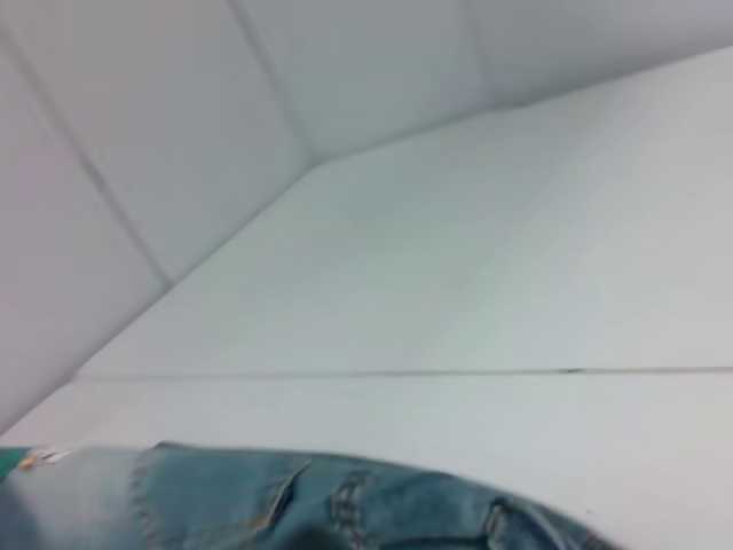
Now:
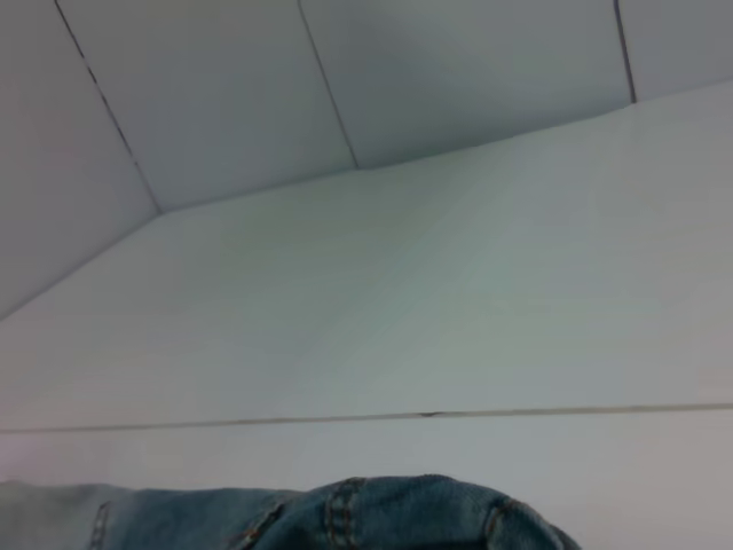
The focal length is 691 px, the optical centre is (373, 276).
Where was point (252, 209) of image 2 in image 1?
[399, 155]
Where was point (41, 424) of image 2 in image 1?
[234, 365]
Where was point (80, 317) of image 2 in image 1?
[255, 266]
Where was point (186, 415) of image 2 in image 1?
[351, 361]
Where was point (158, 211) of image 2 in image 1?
[313, 160]
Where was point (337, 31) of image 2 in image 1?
out of view
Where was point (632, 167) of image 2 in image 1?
out of view
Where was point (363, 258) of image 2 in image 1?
[506, 207]
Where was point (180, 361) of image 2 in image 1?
[343, 310]
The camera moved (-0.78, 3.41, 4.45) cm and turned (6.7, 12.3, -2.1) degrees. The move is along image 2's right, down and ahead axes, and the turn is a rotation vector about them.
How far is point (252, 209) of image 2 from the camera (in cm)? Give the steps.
In image 1: (399, 155)
Lens distortion: small
Without the rotation = (399, 155) rotated by (-6.7, -12.3, 2.1) degrees = (253, 234)
Disparity in y = 234 − 209 = 25 px
Pixels from centre = 234 − 276 = -42 px
Depth = (focal length × move down − pixels from centre × move ahead) / disparity = (691 × 3.41 − (-42) × 4.45) / 25 = (2356.31 − (-186.9)) / 25 = 2543.21 / 25 = 101.7 cm
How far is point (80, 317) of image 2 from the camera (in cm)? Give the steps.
In image 1: (255, 266)
Lens distortion: small
Without the rotation = (255, 266) rotated by (-6.7, -12.3, 2.1) degrees = (92, 342)
Disparity in y = 342 − 317 = 25 px
Pixels from centre = 342 − 276 = 66 px
Depth = (focal length × move down − pixels from centre × move ahead) / disparity = (691 × 3.41 − 66 × 4.45) / 25 = (2356.31 − 293.7) / 25 = 2062.61 / 25 = 82.5 cm
